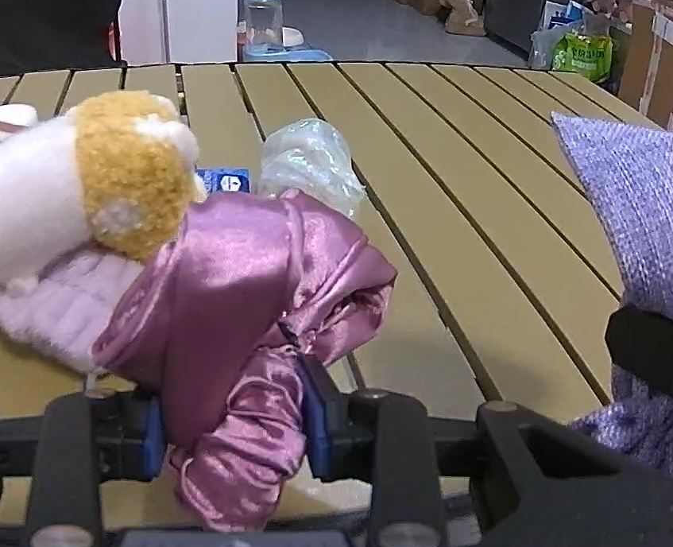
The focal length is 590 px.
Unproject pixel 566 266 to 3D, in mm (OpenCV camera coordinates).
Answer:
(152, -2, 370)

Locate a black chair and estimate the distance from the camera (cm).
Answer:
(48, 7), 112.9 cm

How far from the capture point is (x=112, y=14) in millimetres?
1193

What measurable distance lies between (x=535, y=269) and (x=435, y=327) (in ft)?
0.320

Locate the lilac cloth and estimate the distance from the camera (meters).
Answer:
(655, 202), 0.151 meters

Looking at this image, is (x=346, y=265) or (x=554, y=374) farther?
(x=554, y=374)

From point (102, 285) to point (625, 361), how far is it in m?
0.205

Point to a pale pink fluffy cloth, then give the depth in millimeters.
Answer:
[59, 305], 233 millimeters

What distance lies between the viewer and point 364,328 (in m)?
0.179

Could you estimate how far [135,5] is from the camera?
1.619 meters

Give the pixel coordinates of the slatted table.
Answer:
(441, 138)

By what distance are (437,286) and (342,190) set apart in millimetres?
78

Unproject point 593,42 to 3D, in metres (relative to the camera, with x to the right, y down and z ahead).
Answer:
(1.157, -0.962, 2.289)

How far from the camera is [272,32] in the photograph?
1.848 metres

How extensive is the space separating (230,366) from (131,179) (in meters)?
0.129

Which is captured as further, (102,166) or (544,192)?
(544,192)

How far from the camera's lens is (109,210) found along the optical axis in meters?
0.231

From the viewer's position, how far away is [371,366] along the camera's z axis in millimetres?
284

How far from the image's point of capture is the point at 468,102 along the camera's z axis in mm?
609

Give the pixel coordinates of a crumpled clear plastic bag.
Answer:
[310,162]

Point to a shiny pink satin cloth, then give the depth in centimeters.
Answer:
(242, 305), 12.8 centimeters

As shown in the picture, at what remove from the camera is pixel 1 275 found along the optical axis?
0.230 metres

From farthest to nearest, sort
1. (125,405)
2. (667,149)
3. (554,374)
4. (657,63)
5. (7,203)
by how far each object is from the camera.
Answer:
(657,63)
(554,374)
(7,203)
(667,149)
(125,405)
